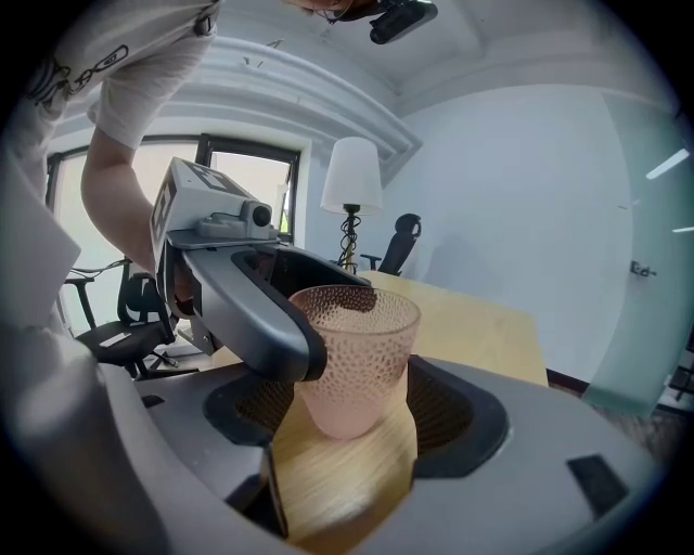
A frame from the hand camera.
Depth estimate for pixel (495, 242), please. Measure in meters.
1.056 meters
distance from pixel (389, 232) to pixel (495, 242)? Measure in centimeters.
113.2 centimeters
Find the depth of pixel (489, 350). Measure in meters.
0.184 meters
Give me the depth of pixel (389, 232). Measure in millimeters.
1915 millimeters
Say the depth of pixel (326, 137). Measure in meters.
1.331 meters
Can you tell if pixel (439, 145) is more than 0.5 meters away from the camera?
Yes
